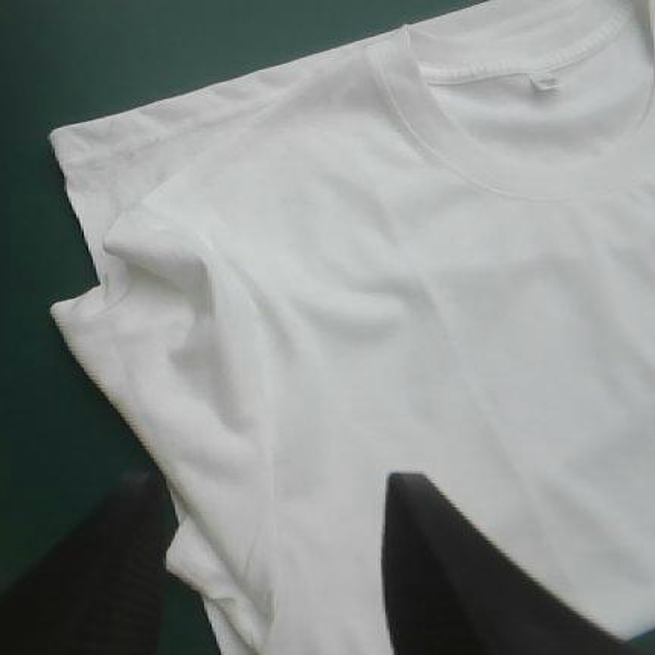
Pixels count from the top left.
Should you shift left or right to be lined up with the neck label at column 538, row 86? right
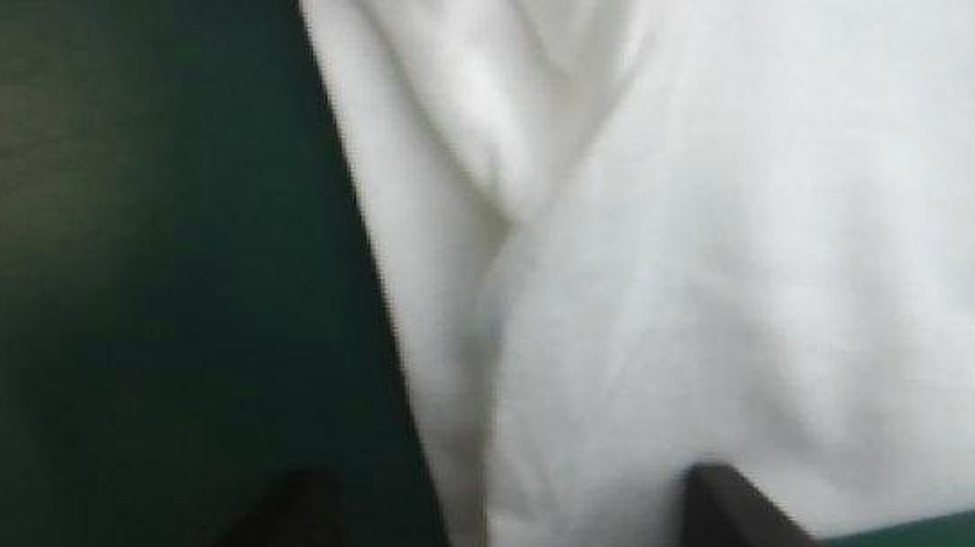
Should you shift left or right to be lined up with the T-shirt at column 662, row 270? right
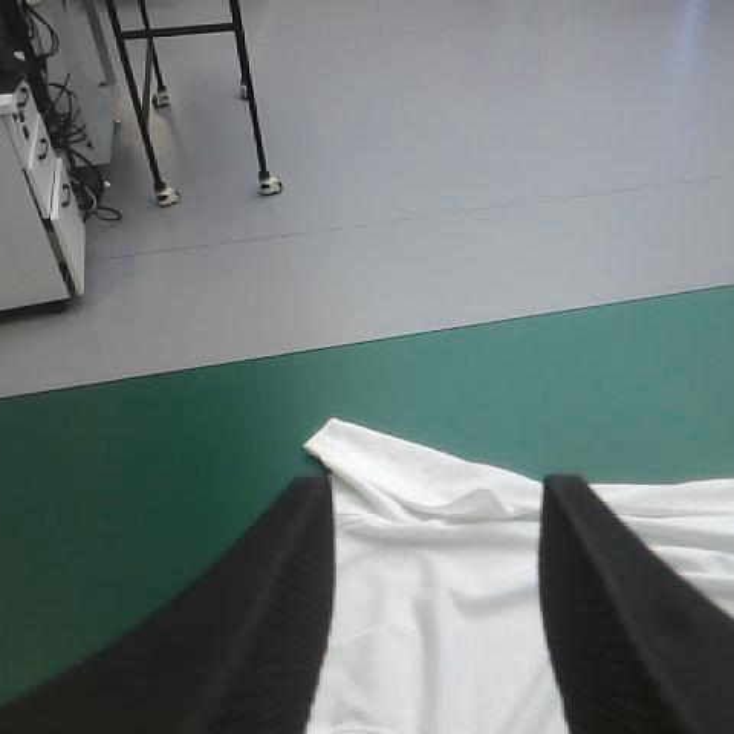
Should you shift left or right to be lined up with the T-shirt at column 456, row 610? right
